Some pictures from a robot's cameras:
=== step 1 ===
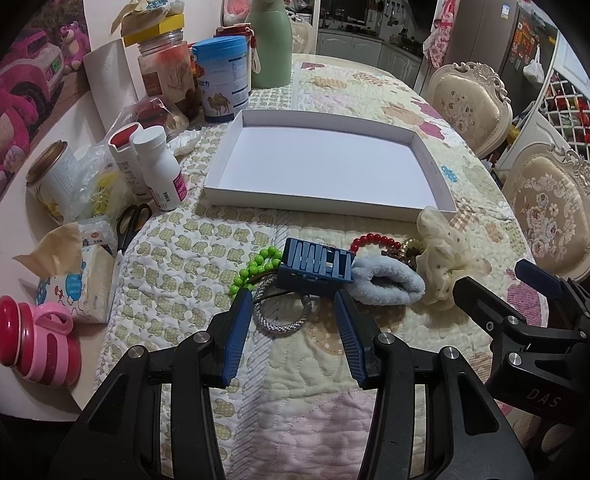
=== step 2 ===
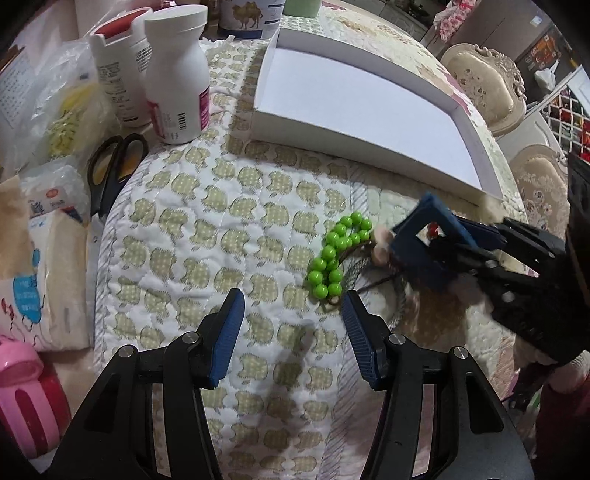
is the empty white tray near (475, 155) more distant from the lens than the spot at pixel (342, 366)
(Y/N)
Y
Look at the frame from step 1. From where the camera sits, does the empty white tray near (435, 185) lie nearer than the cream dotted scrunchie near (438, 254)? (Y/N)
N
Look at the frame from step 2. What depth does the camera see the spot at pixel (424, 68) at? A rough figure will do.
36 cm
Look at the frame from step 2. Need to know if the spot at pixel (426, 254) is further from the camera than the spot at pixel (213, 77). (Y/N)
N
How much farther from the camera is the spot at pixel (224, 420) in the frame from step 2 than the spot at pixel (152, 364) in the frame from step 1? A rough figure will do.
4 cm
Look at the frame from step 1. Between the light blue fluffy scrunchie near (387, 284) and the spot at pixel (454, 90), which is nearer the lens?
the light blue fluffy scrunchie near (387, 284)
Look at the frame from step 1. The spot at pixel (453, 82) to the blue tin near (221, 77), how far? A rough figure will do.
99 cm
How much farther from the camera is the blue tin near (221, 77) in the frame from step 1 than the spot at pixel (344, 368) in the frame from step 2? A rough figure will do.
17 cm
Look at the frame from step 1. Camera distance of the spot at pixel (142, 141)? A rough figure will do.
19 cm
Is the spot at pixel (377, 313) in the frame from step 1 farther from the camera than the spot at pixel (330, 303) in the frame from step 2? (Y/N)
Y
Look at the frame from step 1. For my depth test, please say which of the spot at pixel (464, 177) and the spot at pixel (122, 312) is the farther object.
the spot at pixel (464, 177)
